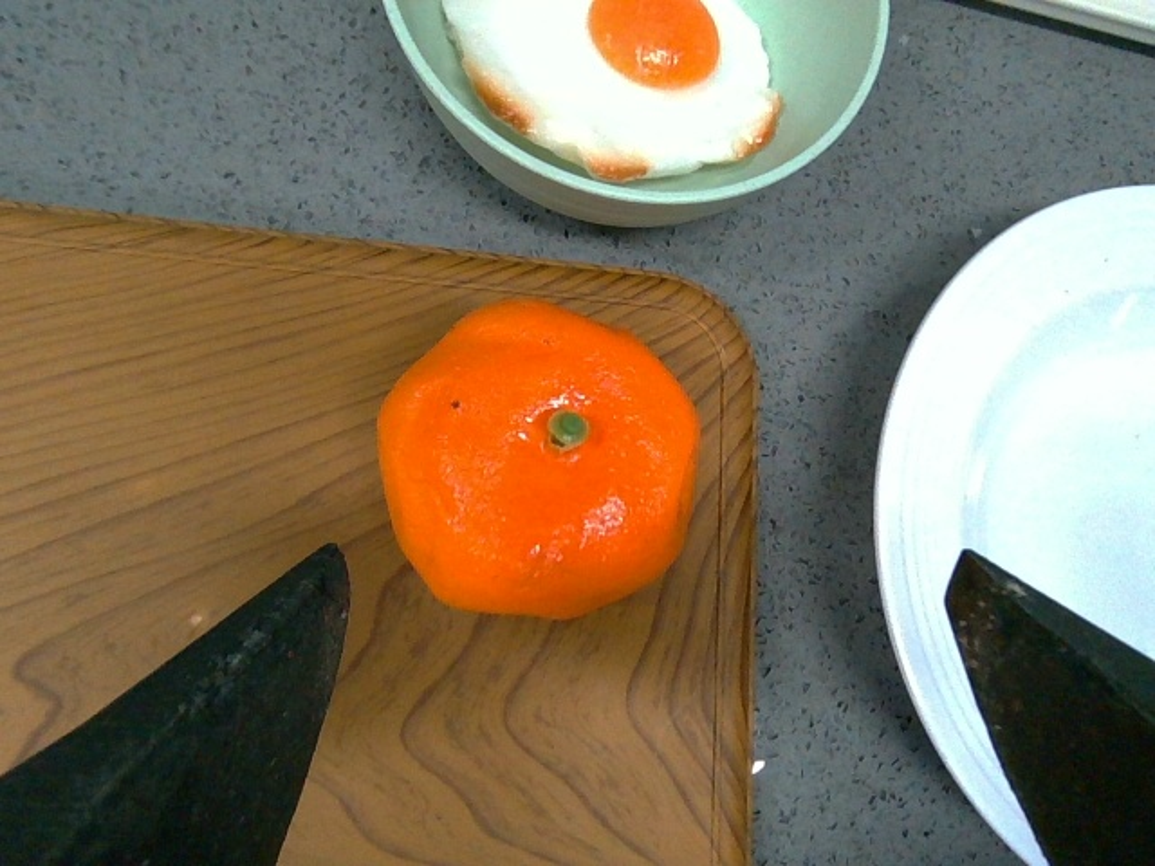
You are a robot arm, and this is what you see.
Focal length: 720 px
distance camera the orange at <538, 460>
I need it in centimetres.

About 14.1 cm.

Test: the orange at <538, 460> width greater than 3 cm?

Yes.

